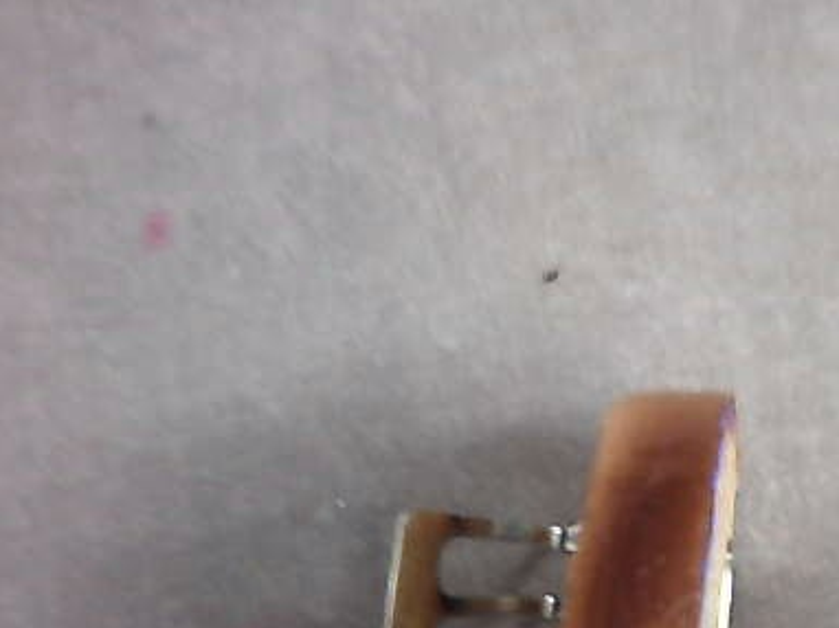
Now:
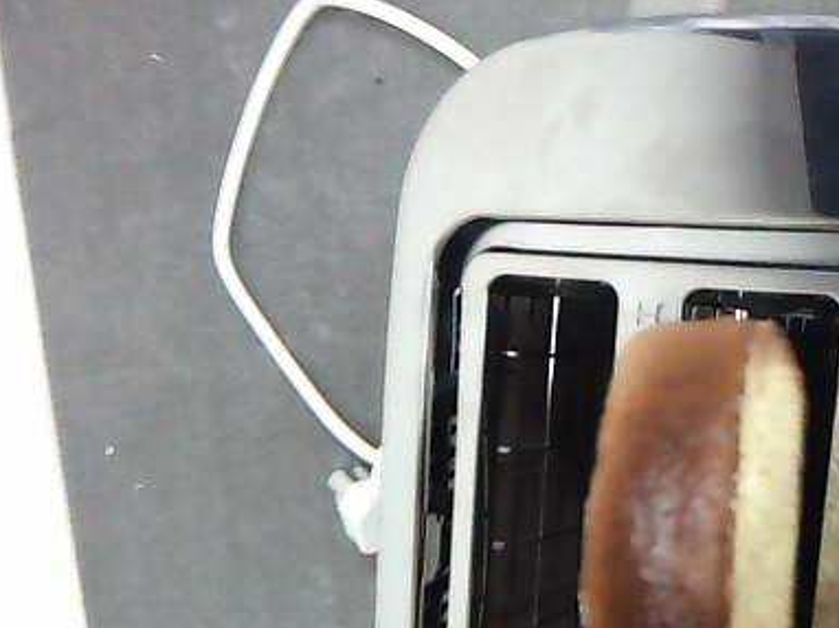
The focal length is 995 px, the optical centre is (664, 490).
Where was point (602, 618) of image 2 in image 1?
moved
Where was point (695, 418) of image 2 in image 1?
moved
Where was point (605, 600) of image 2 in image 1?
moved
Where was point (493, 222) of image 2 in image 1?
out of view
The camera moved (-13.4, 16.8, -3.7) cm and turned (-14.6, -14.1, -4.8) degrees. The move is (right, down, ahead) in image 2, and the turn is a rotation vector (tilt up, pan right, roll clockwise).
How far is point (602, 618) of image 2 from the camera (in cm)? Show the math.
Match in image 1: it moved, so can't triangulate
Depth ~ 10.7 cm
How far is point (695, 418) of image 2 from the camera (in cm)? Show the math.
Match in image 1: it moved, so can't triangulate
Depth ~ 11.0 cm
